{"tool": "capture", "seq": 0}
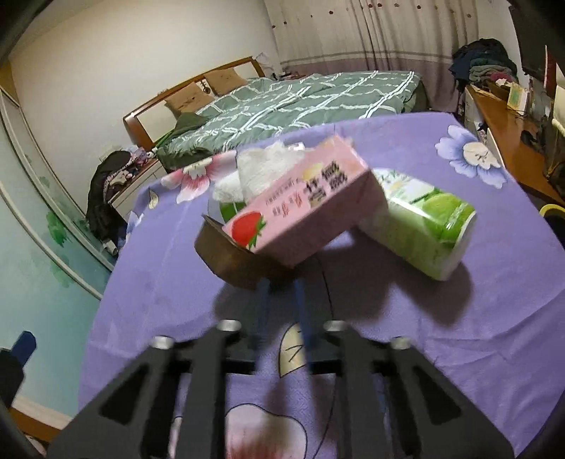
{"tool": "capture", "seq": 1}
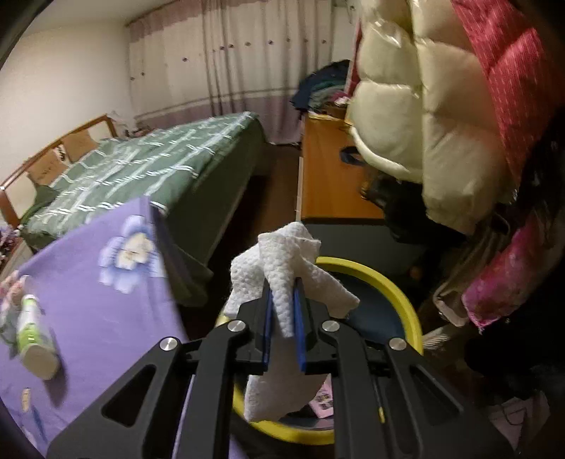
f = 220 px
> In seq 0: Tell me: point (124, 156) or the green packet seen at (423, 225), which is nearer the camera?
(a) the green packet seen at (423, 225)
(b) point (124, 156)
(a) the green packet seen at (423, 225)
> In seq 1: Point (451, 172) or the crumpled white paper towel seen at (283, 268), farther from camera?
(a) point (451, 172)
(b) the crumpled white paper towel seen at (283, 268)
(a) point (451, 172)
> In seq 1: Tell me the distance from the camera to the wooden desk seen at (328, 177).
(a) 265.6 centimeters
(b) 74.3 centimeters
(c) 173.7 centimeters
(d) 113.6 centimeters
(b) 74.3 centimeters
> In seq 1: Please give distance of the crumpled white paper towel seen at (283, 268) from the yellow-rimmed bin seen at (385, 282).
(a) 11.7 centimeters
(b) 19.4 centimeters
(b) 19.4 centimeters
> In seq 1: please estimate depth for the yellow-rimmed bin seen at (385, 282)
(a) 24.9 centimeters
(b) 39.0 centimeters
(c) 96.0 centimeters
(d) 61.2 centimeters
(a) 24.9 centimeters
